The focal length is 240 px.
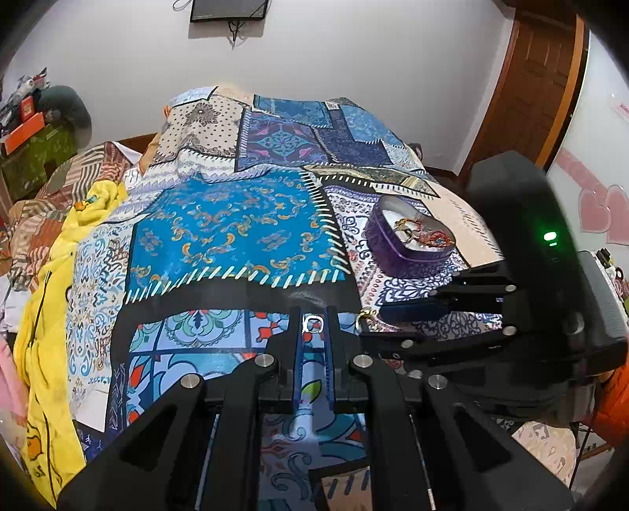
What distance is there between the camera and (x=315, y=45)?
3.290 feet

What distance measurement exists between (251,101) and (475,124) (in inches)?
80.18

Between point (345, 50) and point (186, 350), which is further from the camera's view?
point (345, 50)

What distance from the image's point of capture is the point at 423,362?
0.099 metres

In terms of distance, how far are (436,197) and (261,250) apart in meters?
0.340

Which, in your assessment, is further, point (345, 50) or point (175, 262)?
point (345, 50)

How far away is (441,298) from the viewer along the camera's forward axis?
14.7cm

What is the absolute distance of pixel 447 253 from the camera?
0.711 feet

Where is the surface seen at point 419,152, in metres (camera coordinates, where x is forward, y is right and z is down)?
(1.502, 0.740, -0.716)

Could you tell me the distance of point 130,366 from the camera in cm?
11.5

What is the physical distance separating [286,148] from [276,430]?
0.525 m

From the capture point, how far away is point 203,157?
42.0 centimetres

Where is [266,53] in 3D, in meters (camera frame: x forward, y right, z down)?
(0.981, -0.270, -1.114)

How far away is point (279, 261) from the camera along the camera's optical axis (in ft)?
0.699

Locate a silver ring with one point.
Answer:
(313,325)

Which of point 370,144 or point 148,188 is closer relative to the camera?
point 148,188

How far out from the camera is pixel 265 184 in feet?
1.081

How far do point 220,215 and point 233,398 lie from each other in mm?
205
